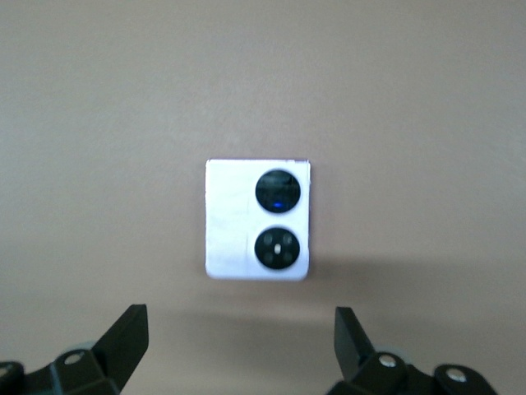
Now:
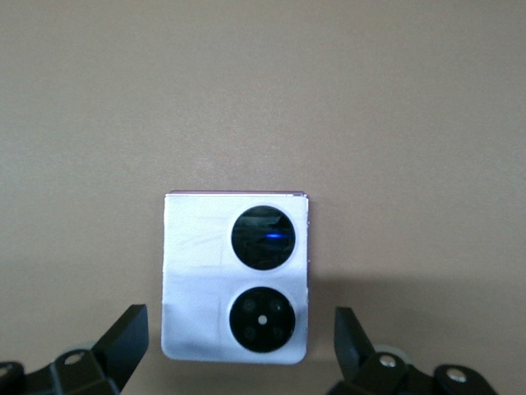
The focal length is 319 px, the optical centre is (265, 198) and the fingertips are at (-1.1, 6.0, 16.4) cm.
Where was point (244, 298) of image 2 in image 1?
[264, 233]
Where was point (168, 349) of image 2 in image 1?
[211, 269]
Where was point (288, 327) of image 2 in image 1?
[295, 252]
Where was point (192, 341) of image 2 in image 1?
[228, 263]
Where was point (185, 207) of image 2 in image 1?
[221, 170]
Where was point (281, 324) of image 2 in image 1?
[290, 250]
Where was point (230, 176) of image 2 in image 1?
[252, 147]
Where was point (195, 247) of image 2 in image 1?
[229, 198]
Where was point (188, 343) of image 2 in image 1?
[225, 264]
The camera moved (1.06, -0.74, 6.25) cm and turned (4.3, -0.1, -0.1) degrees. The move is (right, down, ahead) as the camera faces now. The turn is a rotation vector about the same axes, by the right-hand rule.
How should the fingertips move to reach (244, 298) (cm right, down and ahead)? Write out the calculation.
Match in image 1: (264, 233)
Lens distortion: small
With the camera's turn undone = (264, 233) rotated by (-4.3, 0.1, 0.1) degrees = (264, 257)
Disparity in y = 257 - 298 = -41 px
Pixels from centre = 257 - 198 = 59 px
Depth = (focal length · move down - pixels from centre · move ahead) / disparity = (319 · (-0.74) - 59 · 6.25) / (-41) = (-236.06 - 368.75) / (-41) = -604.81 / (-41) = 14.8 cm
Right of the camera = (x - centre x) · depth / focal length = (244 - 265) · 14.8 / 319 = -1.0 cm
Down from the camera = (y - centre y) · depth / focal length = (298 - 198) · 14.8 / 319 = 4.6 cm
From the fingertips = (right, down, depth) - fingertips = (-1.0, 4.6, 14.8) - (-1.1, 6.0, 16.4) = (0.1, -1.4, -1.6) cm
Is that point where the fingertips would close? maybe
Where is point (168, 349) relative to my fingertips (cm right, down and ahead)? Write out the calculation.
Match in image 1: (211, 269)
Lens distortion: small
With the camera's turn undone = (211, 269) rotated by (-4.3, 0.1, 0.1) degrees = (210, 294)
Disparity in y = 294 - 349 = -55 px
Pixels from centre = 294 - 198 = 96 px
Depth = (focal length · move down - pixels from centre · move ahead) / disparity = (319 · (-0.74) - 96 · 6.25) / (-55) = (-236.06 - 600) / (-55) = -836.06 / (-55) = 15.2 cm
Right of the camera = (x - centre x) · depth / focal length = (168 - 265) · 15.2 / 319 = -4.6 cm
Down from the camera = (y - centre y) · depth / focal length = (349 - 198) · 15.2 / 319 = 7.2 cm
From the fingertips = (right, down, depth) - fingertips = (-4.6, 7.2, 15.2) - (-1.1, 6.0, 16.4) = (-3.5, 1.2, -1.2) cm
Is that point where the fingertips would close? maybe
